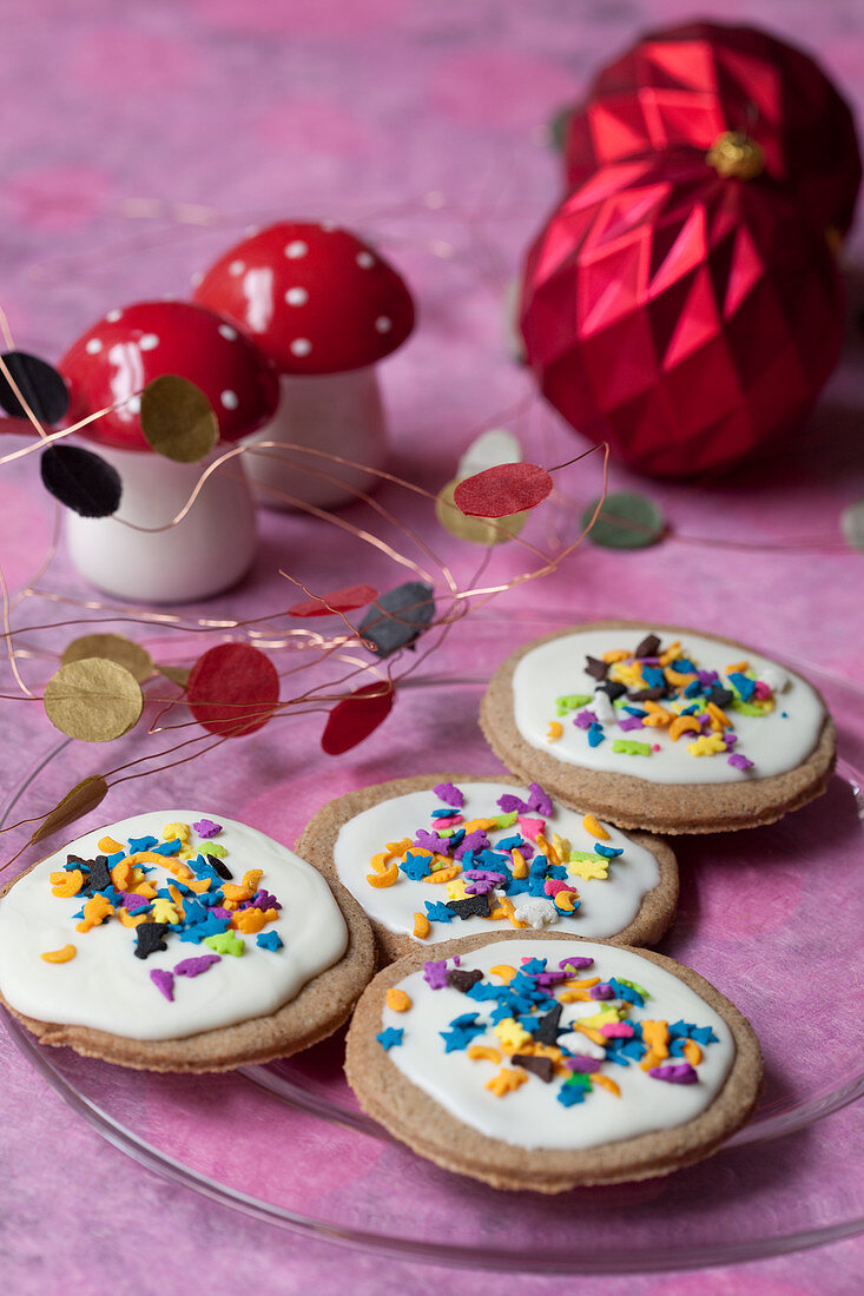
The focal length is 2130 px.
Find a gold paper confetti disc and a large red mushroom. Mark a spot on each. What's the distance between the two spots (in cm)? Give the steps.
Gold paper confetti disc: at (93, 700), depth ≈ 40.9 cm
Large red mushroom: at (153, 471), depth ≈ 47.7 cm
Offset in the image plane ≈ 4.9 cm
Depth offset = 47.7 - 40.9 = 6.8 cm
Total distance = sqrt(offset in the image plane^2 + depth offset^2) = sqrt(4.9^2 + 6.8^2) = 8.4 cm
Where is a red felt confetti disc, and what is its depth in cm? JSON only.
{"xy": [502, 490], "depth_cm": 40.7}
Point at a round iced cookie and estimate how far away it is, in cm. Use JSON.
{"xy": [552, 1060], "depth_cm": 36.3}
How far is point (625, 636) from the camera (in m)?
0.459
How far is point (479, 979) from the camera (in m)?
0.378
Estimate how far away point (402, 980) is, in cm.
38.0
